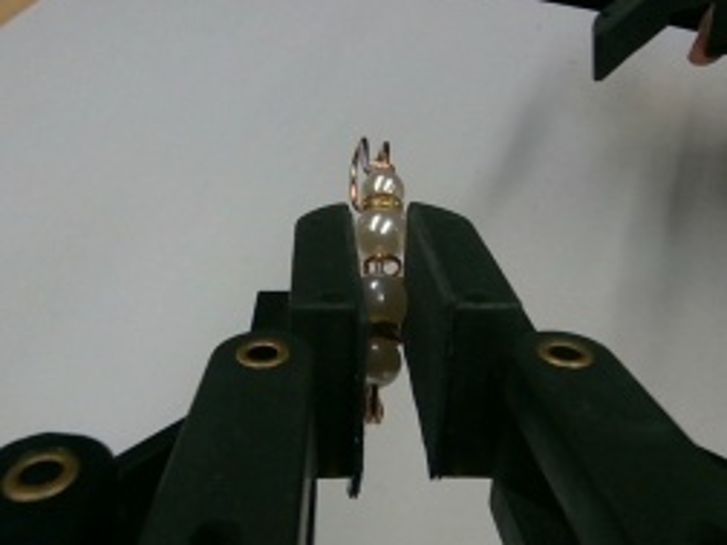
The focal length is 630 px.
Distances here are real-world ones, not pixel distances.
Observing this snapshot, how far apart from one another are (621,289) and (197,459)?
0.257m

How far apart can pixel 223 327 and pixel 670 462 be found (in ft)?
0.752

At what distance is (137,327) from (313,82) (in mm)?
189

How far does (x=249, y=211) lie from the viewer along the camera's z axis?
12.34 inches

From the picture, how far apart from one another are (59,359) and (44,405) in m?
0.022

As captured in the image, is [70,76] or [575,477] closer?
[575,477]

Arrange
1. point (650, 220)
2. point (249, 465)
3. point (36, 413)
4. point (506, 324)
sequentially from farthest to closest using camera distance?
point (650, 220), point (36, 413), point (506, 324), point (249, 465)

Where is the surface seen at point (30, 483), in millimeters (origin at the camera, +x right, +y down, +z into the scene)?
(-33, 21, 60)

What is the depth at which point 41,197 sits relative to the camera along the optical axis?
1.058 feet

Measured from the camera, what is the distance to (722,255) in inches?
11.51

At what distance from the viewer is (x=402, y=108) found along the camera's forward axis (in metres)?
0.363

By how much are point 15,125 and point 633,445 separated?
390 millimetres

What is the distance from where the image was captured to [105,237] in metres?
0.304

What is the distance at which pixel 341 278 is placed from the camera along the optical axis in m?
0.088

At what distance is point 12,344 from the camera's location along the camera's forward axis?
0.873 feet

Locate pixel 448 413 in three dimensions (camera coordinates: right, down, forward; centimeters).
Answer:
(1.1, 1.9, 8.5)

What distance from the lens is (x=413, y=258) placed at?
0.097 m

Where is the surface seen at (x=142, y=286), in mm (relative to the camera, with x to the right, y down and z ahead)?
(-102, 7, 285)

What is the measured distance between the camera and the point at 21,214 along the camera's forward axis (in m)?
0.315

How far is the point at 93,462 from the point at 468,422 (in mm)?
48

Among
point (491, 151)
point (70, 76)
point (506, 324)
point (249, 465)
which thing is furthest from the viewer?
point (70, 76)

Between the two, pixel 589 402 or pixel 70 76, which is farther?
pixel 70 76
